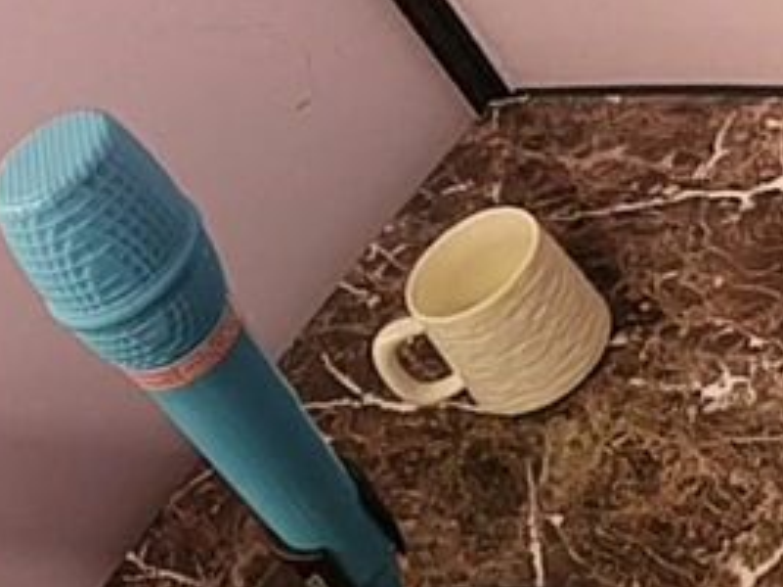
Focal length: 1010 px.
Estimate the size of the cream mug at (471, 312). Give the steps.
Physical size ≈ 11.8 cm
Edges: (420, 261), (557, 398)
Size in pixels = √((557 − 420)² + (398 − 261)²) = 194 px
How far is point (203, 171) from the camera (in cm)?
79.0
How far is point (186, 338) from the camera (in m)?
0.248
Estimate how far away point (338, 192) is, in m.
0.871
